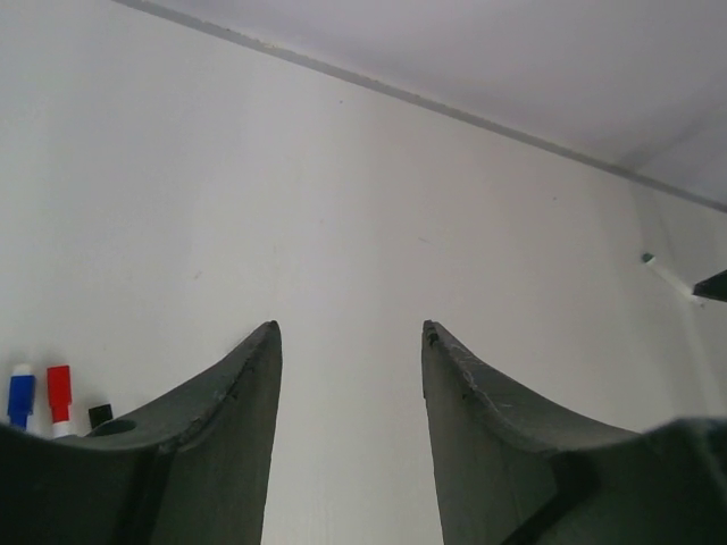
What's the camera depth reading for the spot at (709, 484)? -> About 3.3 cm.
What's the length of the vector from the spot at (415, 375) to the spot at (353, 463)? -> About 9.4 cm.
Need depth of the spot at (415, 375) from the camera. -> About 42.3 cm.
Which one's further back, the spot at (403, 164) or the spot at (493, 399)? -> The spot at (403, 164).
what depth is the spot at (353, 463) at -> About 36.8 cm.
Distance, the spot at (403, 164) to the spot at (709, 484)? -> About 50.0 cm.
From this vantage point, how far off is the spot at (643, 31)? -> About 51.1 cm.
